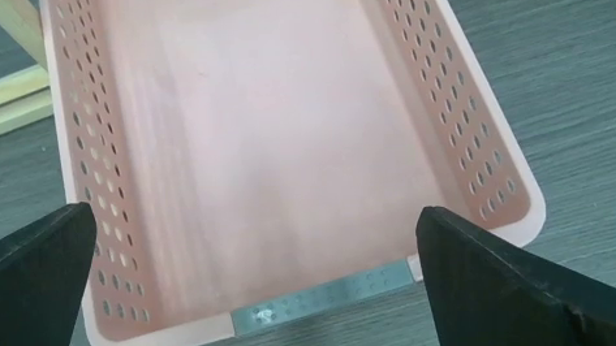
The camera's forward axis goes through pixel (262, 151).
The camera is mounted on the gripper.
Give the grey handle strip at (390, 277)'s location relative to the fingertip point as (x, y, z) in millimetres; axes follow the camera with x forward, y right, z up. (91, 57, -36)
